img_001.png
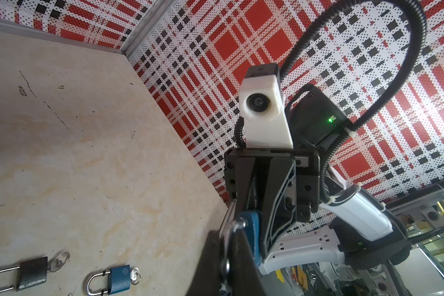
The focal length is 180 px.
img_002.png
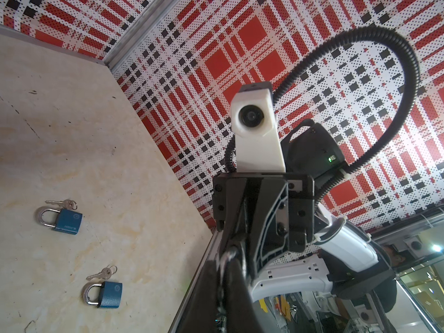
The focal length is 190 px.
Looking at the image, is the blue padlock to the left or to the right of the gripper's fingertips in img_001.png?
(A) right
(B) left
(B)

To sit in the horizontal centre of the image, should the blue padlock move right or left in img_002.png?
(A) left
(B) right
(B)

